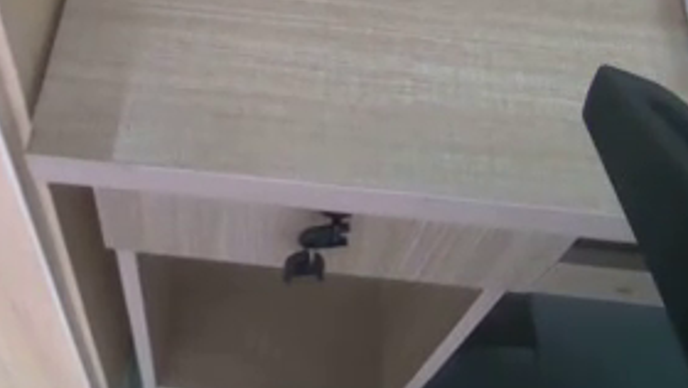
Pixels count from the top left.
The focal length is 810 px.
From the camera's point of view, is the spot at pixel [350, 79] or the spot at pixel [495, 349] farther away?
Of the spot at pixel [495, 349] and the spot at pixel [350, 79], the camera is farther from the spot at pixel [495, 349].

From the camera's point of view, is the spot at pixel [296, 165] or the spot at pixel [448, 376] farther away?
Of the spot at pixel [448, 376] and the spot at pixel [296, 165], the camera is farther from the spot at pixel [448, 376].

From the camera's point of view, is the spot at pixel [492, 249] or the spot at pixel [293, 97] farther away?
Of the spot at pixel [293, 97] and the spot at pixel [492, 249], the camera is farther from the spot at pixel [492, 249].

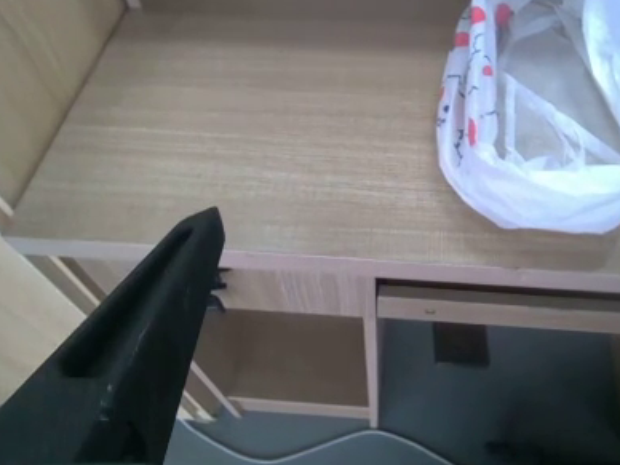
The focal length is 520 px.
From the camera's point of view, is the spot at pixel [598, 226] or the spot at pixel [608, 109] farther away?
Of the spot at pixel [608, 109] and the spot at pixel [598, 226], the camera is farther from the spot at pixel [608, 109].

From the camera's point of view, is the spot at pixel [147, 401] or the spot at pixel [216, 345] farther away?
Of the spot at pixel [216, 345] and the spot at pixel [147, 401], the camera is farther from the spot at pixel [216, 345].

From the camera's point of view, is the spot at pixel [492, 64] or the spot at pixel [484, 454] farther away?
Of the spot at pixel [484, 454] and the spot at pixel [492, 64], the camera is farther from the spot at pixel [484, 454].

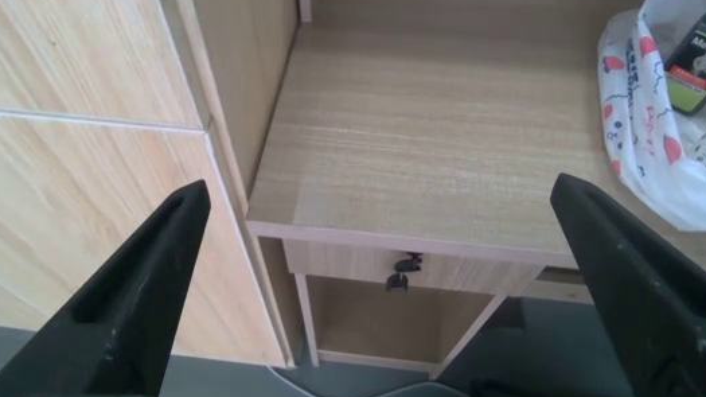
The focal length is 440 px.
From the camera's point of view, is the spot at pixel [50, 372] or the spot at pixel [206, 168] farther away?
Of the spot at pixel [206, 168] and the spot at pixel [50, 372], the camera is farther from the spot at pixel [206, 168].

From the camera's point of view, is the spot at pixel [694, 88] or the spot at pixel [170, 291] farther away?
Of the spot at pixel [170, 291] and the spot at pixel [694, 88], the camera is farther from the spot at pixel [694, 88].

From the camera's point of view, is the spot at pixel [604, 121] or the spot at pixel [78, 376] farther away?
Of the spot at pixel [78, 376] and the spot at pixel [604, 121], the camera is farther from the spot at pixel [604, 121].

